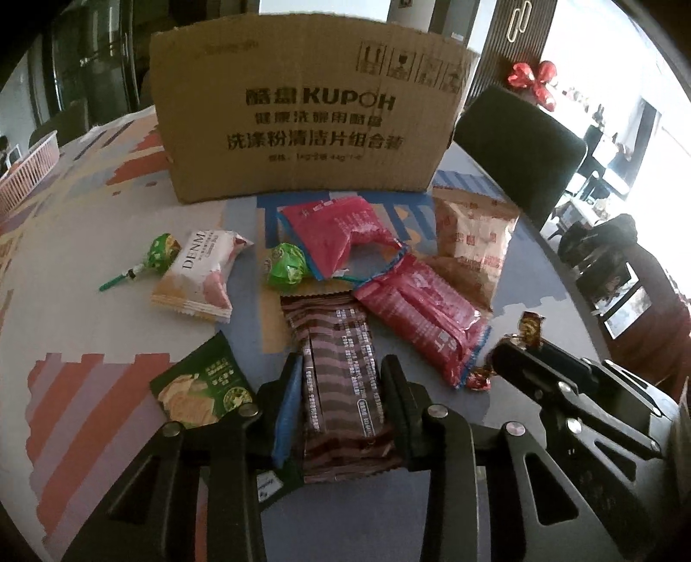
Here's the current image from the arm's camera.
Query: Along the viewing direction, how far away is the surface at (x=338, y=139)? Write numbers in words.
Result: Seventeen centimetres.
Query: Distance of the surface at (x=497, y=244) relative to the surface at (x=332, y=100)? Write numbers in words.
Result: Fourteen centimetres.
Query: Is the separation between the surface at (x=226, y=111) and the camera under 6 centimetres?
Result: No.
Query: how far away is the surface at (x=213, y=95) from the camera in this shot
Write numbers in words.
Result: Twelve centimetres.
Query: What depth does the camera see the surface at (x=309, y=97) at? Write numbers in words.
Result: Fourteen centimetres.
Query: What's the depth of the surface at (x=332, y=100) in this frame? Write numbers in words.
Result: Fourteen centimetres.
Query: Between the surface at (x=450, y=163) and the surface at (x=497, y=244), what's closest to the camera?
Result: The surface at (x=497, y=244).
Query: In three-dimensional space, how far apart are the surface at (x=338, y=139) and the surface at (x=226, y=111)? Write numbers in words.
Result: Eight centimetres.
